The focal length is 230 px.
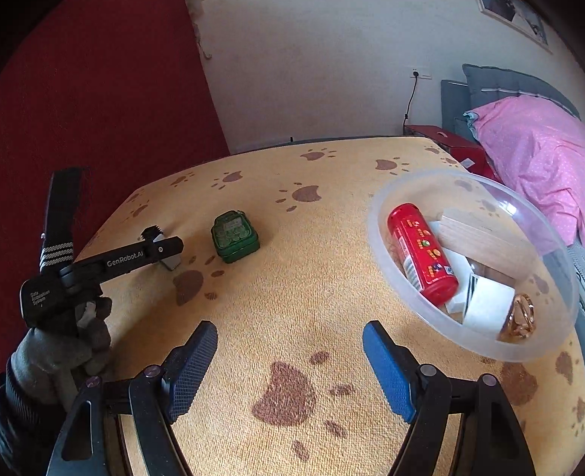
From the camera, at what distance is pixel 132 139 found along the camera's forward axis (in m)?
0.599

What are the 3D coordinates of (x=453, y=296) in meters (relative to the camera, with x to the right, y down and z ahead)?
(0.114, 0.038, 0.132)

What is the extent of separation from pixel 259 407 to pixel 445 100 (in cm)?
183.4

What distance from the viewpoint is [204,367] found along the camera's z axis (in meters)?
0.085

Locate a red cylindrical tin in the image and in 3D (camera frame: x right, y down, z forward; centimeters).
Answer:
(422, 252), at (9.2, 0.8, 14.6)

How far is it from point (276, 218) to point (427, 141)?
1.258 feet

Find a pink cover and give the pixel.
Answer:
(535, 146)

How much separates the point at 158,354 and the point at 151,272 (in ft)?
0.386

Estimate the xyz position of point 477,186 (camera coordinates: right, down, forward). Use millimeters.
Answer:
(231, -72, 219)

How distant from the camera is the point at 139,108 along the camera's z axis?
62.6cm

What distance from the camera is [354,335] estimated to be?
0.473ft

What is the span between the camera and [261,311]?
0.174 metres

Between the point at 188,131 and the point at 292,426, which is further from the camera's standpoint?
the point at 188,131

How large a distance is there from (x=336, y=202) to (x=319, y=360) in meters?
0.185

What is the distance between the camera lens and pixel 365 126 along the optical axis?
1.398 metres

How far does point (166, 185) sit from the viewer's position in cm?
47.7

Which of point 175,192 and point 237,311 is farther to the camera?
point 175,192

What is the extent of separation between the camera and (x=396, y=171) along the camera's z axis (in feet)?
1.020

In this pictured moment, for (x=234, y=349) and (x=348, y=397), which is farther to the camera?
(x=234, y=349)

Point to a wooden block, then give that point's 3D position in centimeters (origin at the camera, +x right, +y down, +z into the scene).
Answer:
(482, 241), at (14.7, -0.2, 13.5)
